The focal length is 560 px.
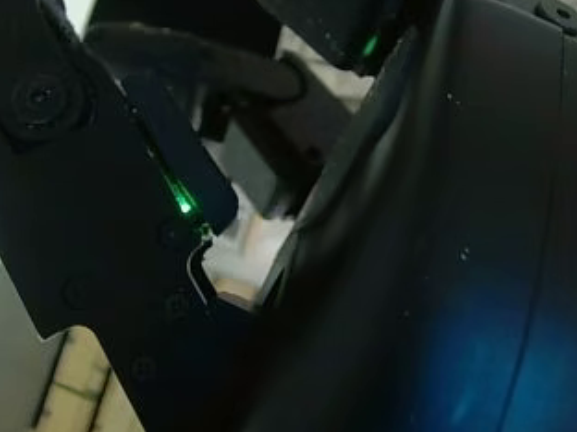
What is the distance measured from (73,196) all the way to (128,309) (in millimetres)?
16

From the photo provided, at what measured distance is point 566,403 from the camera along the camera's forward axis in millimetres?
58

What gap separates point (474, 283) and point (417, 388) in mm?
12

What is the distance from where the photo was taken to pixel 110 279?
0.07m

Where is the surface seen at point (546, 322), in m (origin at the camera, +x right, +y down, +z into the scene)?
(0.026, 0.010, 0.059)

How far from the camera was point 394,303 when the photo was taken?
58 millimetres

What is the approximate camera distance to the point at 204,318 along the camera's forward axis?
0.07 meters

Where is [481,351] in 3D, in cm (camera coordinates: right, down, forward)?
(1.9, 1.3, 5.7)

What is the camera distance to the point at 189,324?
73 mm

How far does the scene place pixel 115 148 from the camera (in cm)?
7.3

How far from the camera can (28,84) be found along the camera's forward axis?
0.07 metres

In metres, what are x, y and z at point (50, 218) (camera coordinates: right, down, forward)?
(-0.031, 0.000, 0.073)

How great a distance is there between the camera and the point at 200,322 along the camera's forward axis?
2.89 inches

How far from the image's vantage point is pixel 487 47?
68mm

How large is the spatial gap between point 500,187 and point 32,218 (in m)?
0.06
